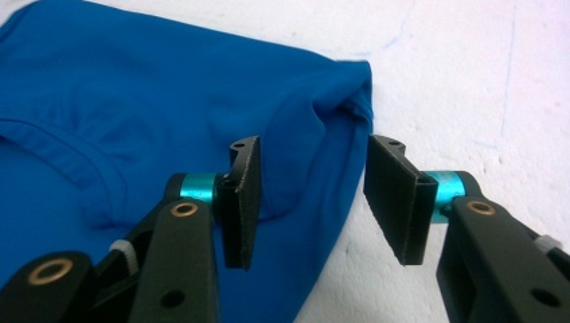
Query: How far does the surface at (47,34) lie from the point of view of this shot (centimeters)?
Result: The depth is 24.4 cm.
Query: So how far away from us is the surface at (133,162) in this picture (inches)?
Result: I'd estimate 6.5 in.
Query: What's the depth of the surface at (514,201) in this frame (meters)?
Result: 0.130 m or so.
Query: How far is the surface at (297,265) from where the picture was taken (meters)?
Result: Approximately 0.123 m.
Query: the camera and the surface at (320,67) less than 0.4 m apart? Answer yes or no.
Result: yes
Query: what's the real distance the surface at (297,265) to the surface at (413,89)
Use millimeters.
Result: Around 127 mm.
